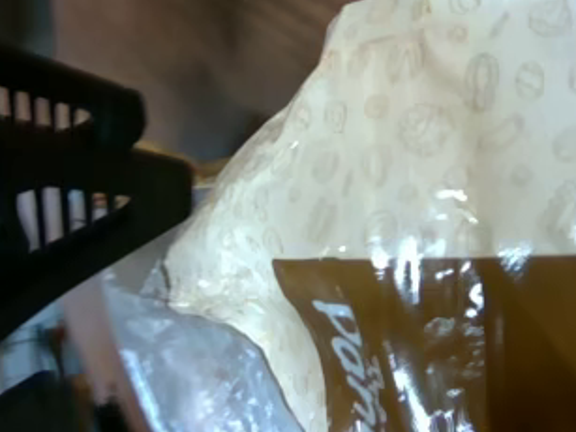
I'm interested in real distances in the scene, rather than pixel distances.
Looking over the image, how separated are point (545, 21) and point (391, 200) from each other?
0.122 feet

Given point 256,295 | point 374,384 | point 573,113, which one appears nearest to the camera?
point 573,113

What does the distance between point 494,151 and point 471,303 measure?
2.4 centimetres

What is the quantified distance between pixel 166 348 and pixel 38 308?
1.68 inches

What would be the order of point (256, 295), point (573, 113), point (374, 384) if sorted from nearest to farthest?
1. point (573, 113)
2. point (374, 384)
3. point (256, 295)

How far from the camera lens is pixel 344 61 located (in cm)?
11.4

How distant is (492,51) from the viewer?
0.299 ft

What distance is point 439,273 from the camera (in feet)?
0.31

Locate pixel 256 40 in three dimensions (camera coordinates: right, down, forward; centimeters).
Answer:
(-0.9, -5.2, 18.0)

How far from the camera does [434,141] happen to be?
9.7 cm

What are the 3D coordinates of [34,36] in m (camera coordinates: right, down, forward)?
(-0.173, -0.124, 0.434)

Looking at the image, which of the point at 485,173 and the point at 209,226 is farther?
the point at 209,226

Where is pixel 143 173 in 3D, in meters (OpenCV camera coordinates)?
(-0.031, -0.010, 0.139)

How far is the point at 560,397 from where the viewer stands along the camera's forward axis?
8.8 centimetres

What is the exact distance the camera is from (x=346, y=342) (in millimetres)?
112

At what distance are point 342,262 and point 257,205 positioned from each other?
2.7cm

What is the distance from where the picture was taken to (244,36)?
18.5 centimetres

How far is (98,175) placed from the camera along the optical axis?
13.1 cm

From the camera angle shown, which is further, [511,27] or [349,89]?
[349,89]

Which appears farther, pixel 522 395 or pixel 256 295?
pixel 256 295

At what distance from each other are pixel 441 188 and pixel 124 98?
0.362 ft

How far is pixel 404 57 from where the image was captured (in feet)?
0.34

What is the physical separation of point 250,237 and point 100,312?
0.33 meters
